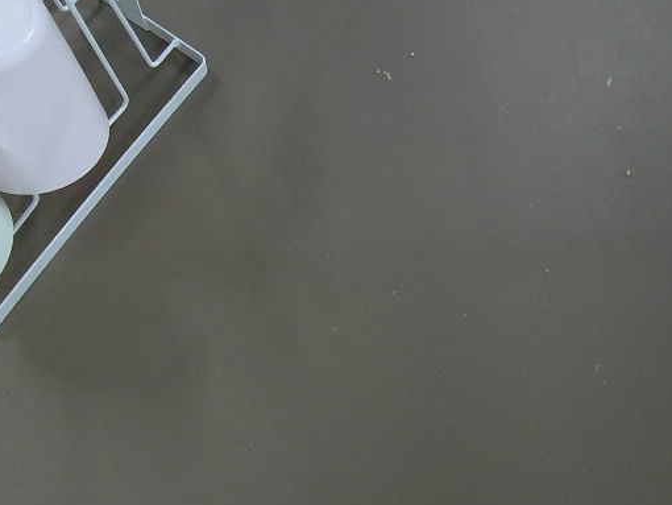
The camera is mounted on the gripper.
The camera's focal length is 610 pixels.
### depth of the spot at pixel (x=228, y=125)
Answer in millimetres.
roughly 419 mm

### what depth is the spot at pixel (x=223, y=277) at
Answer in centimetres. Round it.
roughly 39 cm

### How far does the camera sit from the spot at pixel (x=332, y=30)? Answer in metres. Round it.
roughly 0.45 m

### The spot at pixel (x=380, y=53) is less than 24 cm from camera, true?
no

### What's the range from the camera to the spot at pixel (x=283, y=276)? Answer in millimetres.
roughly 399 mm

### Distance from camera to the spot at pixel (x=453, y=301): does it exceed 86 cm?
no

